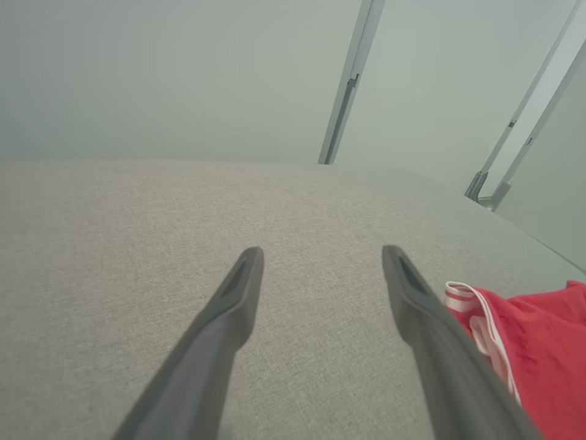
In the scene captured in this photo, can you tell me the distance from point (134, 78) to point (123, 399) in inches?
24.03

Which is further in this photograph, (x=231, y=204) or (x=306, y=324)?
(x=231, y=204)

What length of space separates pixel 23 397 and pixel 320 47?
79.5 cm

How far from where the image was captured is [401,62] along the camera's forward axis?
0.862m

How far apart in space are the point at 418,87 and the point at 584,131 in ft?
2.643

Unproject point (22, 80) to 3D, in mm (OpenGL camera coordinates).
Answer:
(-447, 231, -531)

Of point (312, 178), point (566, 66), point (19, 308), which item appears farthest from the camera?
point (566, 66)

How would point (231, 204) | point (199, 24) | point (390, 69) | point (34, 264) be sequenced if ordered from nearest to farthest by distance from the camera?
point (34, 264)
point (231, 204)
point (199, 24)
point (390, 69)

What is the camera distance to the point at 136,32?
0.565 meters

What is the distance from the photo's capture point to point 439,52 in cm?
90.1

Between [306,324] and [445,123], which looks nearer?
[306,324]

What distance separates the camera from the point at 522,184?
1.298 metres

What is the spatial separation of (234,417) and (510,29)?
1390 millimetres

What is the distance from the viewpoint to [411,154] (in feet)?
3.636

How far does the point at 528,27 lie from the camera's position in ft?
3.336

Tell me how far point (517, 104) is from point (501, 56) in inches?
13.57

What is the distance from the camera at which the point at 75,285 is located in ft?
0.683

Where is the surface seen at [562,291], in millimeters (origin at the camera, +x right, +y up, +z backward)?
(274, -73, -268)

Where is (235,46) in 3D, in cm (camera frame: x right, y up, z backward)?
(-11.9, 36.0, -65.0)

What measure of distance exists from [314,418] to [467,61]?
3.912 ft

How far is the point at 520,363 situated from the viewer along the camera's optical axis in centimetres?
21.5

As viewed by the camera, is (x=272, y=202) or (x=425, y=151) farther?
(x=425, y=151)

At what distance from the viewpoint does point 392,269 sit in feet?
0.296
